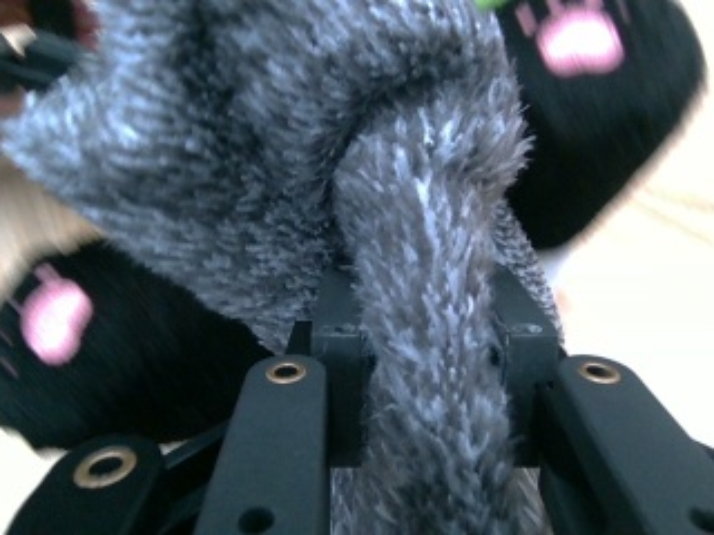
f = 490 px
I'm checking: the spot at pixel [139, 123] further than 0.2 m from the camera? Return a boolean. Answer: false
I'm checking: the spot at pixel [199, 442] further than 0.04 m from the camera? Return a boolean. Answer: true
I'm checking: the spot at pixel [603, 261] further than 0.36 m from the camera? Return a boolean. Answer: false
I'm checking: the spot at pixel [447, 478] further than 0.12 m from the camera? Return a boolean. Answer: false
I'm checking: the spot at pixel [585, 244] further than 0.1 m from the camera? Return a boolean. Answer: true
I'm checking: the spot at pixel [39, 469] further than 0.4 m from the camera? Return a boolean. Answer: false
